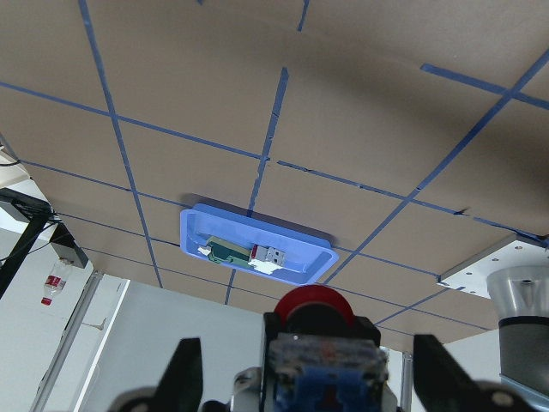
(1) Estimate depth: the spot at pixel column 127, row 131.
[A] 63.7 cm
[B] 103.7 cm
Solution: A
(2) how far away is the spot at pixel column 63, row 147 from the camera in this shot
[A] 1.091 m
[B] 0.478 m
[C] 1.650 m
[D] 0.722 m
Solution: D
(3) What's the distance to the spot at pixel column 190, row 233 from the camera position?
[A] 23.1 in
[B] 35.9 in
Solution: B
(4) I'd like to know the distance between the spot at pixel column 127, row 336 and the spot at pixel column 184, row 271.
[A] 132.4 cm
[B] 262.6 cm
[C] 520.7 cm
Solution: A
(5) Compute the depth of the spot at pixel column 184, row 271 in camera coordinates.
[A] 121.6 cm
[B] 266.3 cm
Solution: A
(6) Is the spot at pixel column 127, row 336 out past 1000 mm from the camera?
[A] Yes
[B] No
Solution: A
